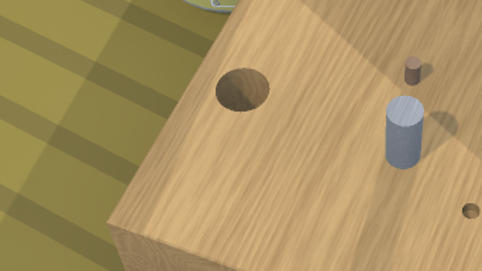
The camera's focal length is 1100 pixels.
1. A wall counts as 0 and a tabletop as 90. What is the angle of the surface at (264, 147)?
around 90°
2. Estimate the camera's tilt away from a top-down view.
around 34°
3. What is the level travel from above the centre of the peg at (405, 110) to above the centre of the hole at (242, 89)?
around 2 in
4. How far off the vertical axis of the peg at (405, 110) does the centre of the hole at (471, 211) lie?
around 1 in
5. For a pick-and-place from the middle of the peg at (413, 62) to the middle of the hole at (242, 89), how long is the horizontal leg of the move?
around 2 in
